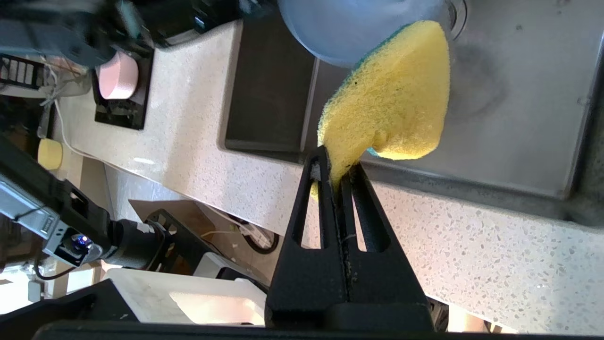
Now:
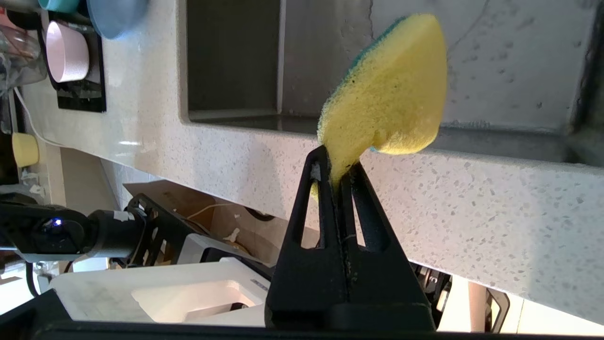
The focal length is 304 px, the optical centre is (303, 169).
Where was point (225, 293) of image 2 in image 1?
[242, 310]
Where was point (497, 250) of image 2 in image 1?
[501, 289]
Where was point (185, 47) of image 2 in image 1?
[232, 85]
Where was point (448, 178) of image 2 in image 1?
[461, 223]
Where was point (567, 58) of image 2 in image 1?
[563, 134]
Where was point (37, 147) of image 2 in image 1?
[62, 153]
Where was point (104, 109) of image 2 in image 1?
[141, 127]
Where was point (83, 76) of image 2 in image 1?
[128, 96]
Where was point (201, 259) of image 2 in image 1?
[216, 277]
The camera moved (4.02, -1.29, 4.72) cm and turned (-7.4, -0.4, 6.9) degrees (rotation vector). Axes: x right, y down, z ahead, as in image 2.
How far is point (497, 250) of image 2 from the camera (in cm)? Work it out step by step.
Same point in image 1: (501, 289)
Lens distortion: small
Corrected for the turn = (501, 289) rotated by (7.4, 0.4, -6.9) degrees = (507, 223)
Disparity in y = 223 - 250 = -27 px
Pixels from centre = 223 - 169 = 54 px
Depth = (focal length · move down - pixels from centre · move ahead) / disparity = (304 · (-1.29) - 54 · 4.72) / (-27) = (-392.16 - 254.88) / (-27) = -647.04 / (-27) = 24.0 cm
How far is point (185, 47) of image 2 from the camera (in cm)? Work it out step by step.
Same point in image 1: (232, 85)
Lens distortion: small
Corrected for the turn = (232, 85) rotated by (7.4, 0.4, -6.9) degrees = (219, 51)
Disparity in x = 219 - 185 = 34 px
Pixels from centre = 219 - 303 = -84 px
Depth = (focal length · move right - pixels from centre · move ahead) / disparity = (304 · 4.02 - (-84) · 4.72) / 34 = (1222.08 - (-396.48)) / 34 = 1618.56 / 34 = 47.6 cm
